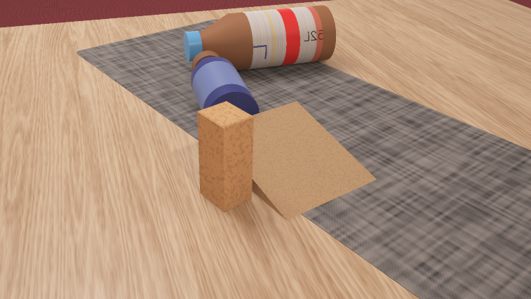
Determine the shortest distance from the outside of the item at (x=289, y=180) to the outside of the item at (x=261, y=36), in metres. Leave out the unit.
0.109

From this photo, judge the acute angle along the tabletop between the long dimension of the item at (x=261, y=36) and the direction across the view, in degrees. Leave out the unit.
20

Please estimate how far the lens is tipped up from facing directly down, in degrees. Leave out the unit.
59

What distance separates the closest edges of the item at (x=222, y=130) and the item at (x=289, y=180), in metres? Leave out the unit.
0.006

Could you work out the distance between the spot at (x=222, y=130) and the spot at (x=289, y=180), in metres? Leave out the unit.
0.077

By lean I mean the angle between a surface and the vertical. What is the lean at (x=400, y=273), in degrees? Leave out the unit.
90

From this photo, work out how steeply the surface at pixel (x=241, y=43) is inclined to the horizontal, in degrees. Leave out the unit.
73

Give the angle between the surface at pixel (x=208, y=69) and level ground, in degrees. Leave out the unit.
25

